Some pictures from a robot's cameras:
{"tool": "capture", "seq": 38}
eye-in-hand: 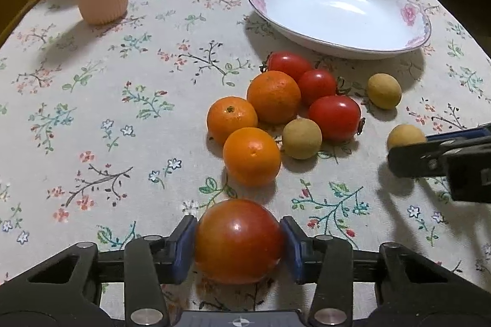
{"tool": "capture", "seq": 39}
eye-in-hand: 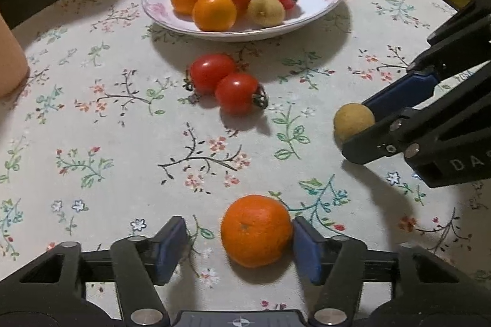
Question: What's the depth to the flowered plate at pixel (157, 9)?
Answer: 245 millimeters

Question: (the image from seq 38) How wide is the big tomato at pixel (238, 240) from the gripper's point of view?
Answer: 38 millimeters

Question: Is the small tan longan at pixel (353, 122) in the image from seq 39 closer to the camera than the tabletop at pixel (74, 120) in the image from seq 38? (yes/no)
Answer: yes

